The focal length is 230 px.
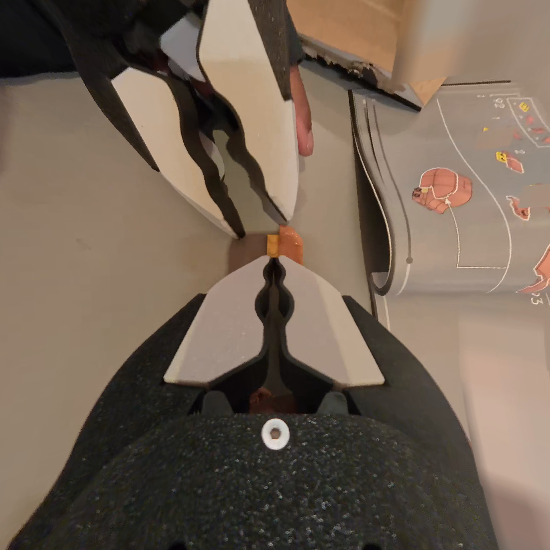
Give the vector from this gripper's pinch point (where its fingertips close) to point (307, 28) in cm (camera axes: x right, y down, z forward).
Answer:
(2.7, -19.3, 4.6)

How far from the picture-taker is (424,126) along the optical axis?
165 mm

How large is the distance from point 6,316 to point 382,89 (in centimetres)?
31.5

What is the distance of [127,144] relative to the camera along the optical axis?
17.7 cm

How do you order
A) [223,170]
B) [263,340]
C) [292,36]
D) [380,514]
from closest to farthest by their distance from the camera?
1. [380,514]
2. [263,340]
3. [292,36]
4. [223,170]

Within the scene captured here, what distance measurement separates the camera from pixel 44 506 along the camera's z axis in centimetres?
4.3

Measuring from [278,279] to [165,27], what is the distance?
4.89 inches

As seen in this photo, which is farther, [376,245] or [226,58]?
[376,245]

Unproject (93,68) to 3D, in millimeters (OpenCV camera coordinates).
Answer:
(-82, -94, 105)

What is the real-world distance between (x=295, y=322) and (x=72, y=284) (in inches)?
6.42

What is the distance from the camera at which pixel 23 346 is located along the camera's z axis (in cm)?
14.9

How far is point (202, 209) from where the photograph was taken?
133 millimetres

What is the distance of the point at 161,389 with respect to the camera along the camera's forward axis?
0.202 feet

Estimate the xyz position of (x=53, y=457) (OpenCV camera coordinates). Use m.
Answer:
(-0.131, 0.108, 0.137)

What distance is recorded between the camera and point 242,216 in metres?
0.164

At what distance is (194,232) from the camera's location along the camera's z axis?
6.41 inches

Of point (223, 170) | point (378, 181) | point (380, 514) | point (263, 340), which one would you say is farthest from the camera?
point (223, 170)

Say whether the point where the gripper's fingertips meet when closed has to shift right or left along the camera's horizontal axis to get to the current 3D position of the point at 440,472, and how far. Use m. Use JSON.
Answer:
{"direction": "right", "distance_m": 0.032}

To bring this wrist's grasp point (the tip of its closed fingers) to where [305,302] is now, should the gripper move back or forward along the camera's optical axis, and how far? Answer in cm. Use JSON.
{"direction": "back", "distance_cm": 5.2}

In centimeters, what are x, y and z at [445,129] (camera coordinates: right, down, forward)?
(12.0, -10.3, 16.2)

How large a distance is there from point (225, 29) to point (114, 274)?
0.148m

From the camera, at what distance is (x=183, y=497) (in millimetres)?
41

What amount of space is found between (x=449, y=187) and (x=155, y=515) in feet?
0.577

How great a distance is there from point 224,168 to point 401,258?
0.445ft

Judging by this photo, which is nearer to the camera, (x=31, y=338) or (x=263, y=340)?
(x=263, y=340)

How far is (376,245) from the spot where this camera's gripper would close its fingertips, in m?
0.072

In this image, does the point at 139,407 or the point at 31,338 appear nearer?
the point at 139,407
